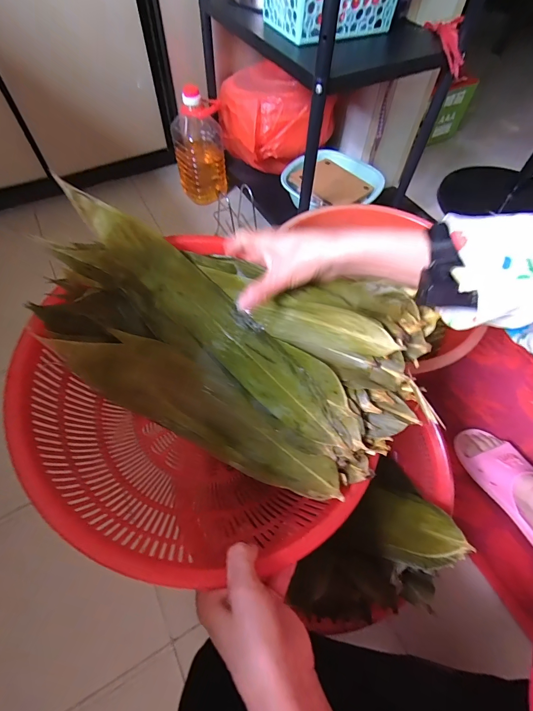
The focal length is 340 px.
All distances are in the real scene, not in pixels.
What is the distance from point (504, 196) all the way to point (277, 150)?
0.68 m

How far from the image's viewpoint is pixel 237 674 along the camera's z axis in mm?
226

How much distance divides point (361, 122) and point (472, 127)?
0.56 metres

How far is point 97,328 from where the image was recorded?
382mm

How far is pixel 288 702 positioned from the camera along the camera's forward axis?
20.7 centimetres

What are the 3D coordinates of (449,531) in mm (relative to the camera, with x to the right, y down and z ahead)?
(208, 200, 386)

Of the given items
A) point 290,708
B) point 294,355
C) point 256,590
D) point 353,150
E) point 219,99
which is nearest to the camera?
point 290,708

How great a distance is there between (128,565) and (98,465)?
141 millimetres

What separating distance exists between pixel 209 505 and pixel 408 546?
23.7 cm

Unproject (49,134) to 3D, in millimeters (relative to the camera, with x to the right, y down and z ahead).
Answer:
(-649, -661, 1014)

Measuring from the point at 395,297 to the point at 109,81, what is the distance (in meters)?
1.07

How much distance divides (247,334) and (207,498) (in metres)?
0.20

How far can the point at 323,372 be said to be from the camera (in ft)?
1.20

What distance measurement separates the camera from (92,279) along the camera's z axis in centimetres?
36.1

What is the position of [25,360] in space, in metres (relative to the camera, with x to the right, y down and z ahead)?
(-0.220, 0.005, 0.310)

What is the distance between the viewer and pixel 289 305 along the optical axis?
1.332 feet

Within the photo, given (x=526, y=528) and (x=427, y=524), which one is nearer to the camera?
(x=427, y=524)

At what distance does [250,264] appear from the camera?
1.419 feet

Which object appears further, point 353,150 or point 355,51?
point 353,150

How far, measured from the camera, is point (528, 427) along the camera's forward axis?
0.68 meters

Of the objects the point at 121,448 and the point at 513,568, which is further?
the point at 513,568

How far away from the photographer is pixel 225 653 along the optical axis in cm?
23.6

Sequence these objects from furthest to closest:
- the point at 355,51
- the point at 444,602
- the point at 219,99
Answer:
the point at 219,99, the point at 355,51, the point at 444,602
